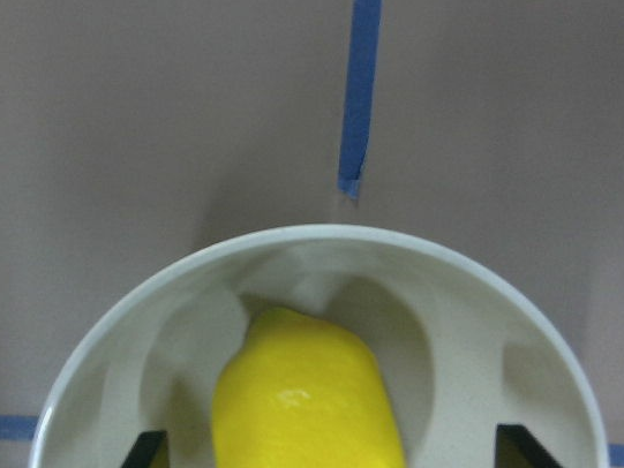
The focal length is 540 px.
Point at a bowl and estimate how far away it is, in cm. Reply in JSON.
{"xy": [162, 353], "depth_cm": 19.2}
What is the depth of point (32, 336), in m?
0.207
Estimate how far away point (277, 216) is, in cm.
20.0
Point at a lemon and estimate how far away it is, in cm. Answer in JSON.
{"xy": [307, 443], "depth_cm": 15.4}
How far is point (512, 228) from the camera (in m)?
0.201
